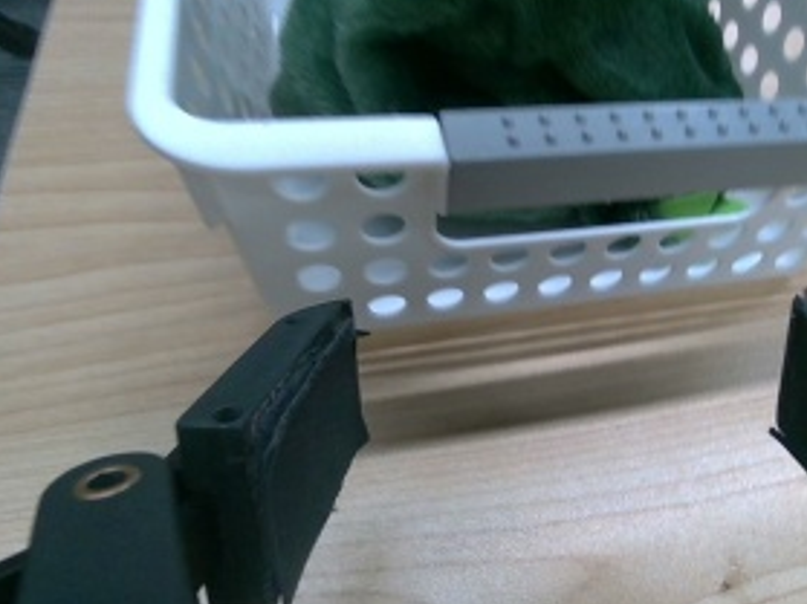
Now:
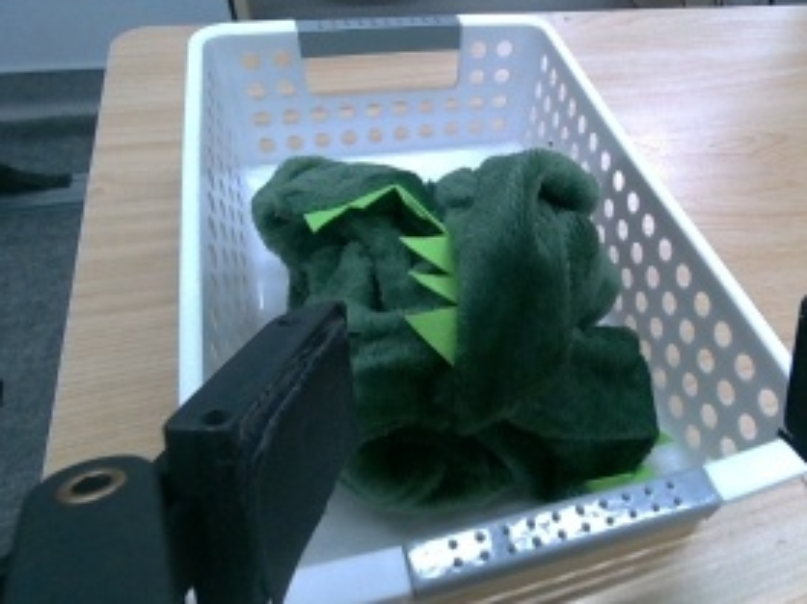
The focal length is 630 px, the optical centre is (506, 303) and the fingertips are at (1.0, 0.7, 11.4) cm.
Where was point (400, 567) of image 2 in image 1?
[433, 136]
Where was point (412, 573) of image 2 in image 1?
[449, 145]
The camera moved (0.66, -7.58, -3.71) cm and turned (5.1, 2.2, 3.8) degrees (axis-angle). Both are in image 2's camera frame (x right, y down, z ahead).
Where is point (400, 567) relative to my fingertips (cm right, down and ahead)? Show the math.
Match in image 1: (433, 136)
Lens distortion: small
Corrected for the turn = (433, 136) rotated by (-5.1, -2.2, -3.8) degrees = (401, 200)
Disparity in y = 200 - 567 = -367 px
Pixels from centre = 200 - 303 = -103 px
Depth = (focal length * move down - pixels from centre * move ahead) / disparity = (630 * (-7.58) - (-103) * (-3.71)) / (-367) = (-4775.4 - 382.13) / (-367) = -5157.53 / (-367) = 14.1 cm
Right of the camera = (x - centre x) * depth / focal length = (400 - 506) * 14.1 / 630 = -2.4 cm
Down from the camera = (y - centre y) * depth / focal length = (567 - 303) * 14.1 / 630 = 5.9 cm
From the fingertips = (right, down, depth) - fingertips = (-2.4, 5.9, 14.1) - (1.0, 0.7, 11.4) = (-3.4, 5.2, 2.7) cm
Between the fingers? no
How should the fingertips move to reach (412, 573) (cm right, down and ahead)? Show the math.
Match in image 1: (449, 145)
Lens distortion: small
Corrected for the turn = (449, 145) rotated by (-5.1, -2.2, -3.8) degrees = (417, 208)
Disparity in y = 208 - 573 = -365 px
Pixels from centre = 208 - 303 = -95 px
Depth = (focal length * move down - pixels from centre * move ahead) / disparity = (630 * (-7.58) - (-95) * (-3.71)) / (-365) = (-4775.4 - 352.45) / (-365) = -5127.85 / (-365) = 14.0 cm
Right of the camera = (x - centre x) * depth / focal length = (412 - 506) * 14.0 / 630 = -2.1 cm
Down from the camera = (y - centre y) * depth / focal length = (573 - 303) * 14.0 / 630 = 6.0 cm
From the fingertips = (right, down, depth) - fingertips = (-2.1, 6.0, 14.0) - (1.0, 0.7, 11.4) = (-3.1, 5.3, 2.6) cm
Between the fingers? no
